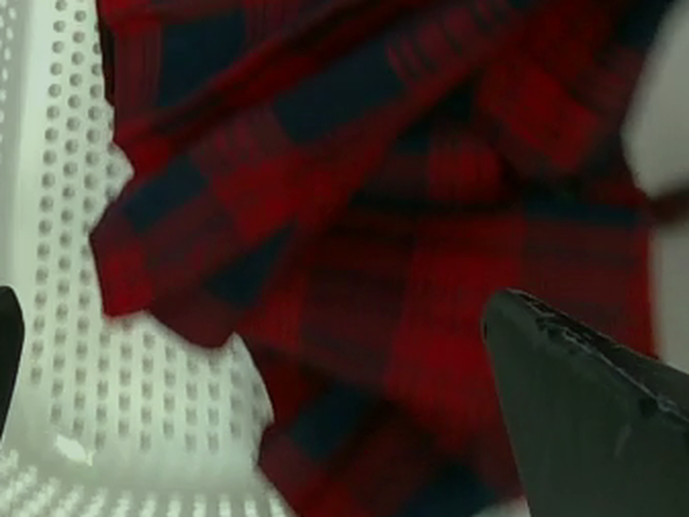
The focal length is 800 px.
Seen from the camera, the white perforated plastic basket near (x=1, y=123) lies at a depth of 14.5 in.
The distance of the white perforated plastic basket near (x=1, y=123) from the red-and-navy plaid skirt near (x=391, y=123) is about 8.5 in.
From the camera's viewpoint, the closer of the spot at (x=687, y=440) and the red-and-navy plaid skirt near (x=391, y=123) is the spot at (x=687, y=440).
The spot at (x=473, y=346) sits 11.3 in from the camera.
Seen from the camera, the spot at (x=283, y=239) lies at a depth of 11.7 in.
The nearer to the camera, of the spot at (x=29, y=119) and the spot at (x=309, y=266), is the spot at (x=309, y=266).
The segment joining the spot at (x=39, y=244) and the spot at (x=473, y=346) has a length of 8.5 in.
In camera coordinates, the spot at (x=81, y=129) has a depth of 15.2 in.
